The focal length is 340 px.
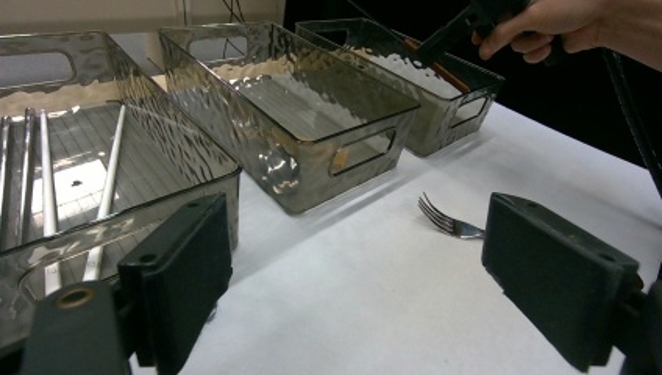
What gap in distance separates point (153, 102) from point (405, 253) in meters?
0.25

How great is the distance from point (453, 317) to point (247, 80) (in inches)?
15.54

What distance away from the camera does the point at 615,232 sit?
1.161 ft

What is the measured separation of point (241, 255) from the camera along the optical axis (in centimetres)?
25.3

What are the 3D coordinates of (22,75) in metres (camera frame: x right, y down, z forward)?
(-0.303, -0.110, 0.330)

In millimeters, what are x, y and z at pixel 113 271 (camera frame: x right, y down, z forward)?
(-142, 55, 220)

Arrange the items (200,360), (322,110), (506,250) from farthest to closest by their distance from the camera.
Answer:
(322,110)
(200,360)
(506,250)

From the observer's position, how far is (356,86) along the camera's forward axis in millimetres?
383

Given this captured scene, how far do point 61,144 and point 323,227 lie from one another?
0.829 feet

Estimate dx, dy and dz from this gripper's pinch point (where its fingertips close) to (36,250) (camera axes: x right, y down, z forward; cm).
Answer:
(-13.9, 2.0, 3.5)

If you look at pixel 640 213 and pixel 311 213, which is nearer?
pixel 311 213

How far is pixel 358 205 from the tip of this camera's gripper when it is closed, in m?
0.21

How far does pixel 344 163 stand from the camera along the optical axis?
356mm

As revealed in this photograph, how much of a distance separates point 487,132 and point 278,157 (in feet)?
1.15

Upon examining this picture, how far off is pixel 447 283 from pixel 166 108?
10.43 inches

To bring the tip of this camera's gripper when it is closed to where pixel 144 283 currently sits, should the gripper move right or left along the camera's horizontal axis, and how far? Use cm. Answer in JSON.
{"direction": "left", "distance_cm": 4.4}

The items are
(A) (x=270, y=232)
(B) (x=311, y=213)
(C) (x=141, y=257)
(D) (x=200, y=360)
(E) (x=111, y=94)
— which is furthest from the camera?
(E) (x=111, y=94)

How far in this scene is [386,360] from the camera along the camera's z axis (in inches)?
8.32

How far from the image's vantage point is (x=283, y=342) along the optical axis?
208 mm

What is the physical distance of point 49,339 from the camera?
0.165 ft

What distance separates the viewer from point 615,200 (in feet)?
1.31

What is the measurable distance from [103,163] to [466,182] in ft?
1.19

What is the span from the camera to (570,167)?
1.460 ft

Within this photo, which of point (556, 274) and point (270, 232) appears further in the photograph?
point (270, 232)

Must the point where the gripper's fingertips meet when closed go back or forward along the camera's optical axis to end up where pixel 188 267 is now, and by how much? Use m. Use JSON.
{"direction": "back", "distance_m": 0.041}

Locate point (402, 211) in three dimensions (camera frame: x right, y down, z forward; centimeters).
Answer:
(6.7, 2.3, 32.2)
